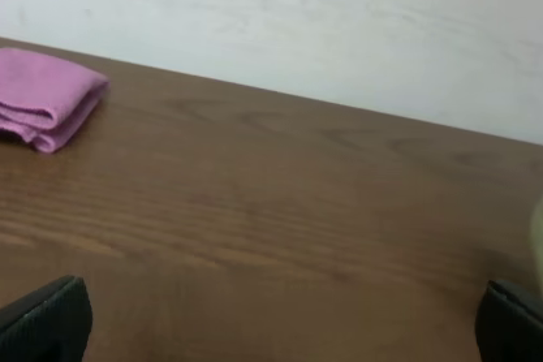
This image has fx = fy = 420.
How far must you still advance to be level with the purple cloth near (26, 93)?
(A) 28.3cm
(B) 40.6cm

(A) 28.3cm

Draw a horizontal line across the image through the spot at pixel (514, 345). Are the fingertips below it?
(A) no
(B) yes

(A) no

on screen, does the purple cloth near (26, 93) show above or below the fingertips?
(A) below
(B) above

(B) above

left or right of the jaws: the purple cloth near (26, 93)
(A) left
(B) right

(A) left

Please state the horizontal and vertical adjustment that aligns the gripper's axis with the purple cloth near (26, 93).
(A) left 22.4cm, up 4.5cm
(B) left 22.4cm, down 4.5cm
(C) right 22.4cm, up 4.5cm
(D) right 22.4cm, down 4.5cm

(B) left 22.4cm, down 4.5cm

